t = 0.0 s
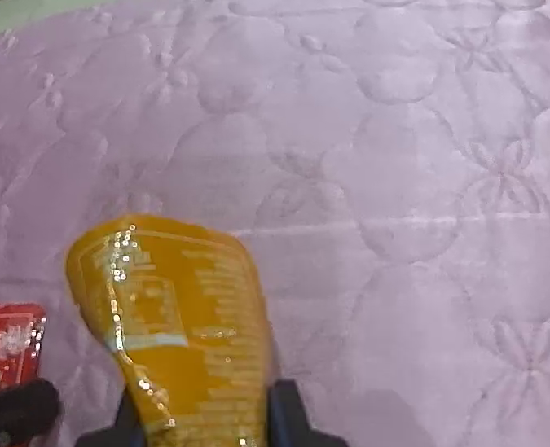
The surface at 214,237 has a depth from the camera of 13.7 cm.
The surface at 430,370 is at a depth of 14.3 cm.
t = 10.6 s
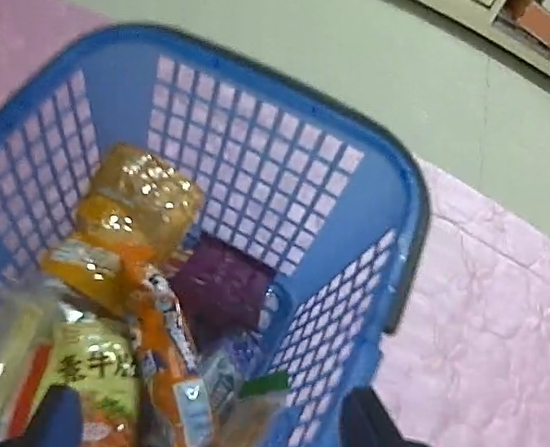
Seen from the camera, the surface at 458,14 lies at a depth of 129.4 cm.
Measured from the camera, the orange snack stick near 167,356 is 21.0 cm away.
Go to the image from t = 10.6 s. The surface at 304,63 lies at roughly 108.2 cm from the camera.
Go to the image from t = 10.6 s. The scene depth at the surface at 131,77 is 23.6 cm.
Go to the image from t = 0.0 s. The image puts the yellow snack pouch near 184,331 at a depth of 11.1 cm.
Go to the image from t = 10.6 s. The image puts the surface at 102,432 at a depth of 19.3 cm.
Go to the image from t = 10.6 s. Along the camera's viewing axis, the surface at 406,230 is 19.8 cm out.
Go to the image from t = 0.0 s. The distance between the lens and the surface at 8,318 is 16.8 cm.
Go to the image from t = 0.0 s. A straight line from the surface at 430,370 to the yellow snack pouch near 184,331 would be 7.8 cm long.
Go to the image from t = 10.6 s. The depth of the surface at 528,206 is 104.4 cm.
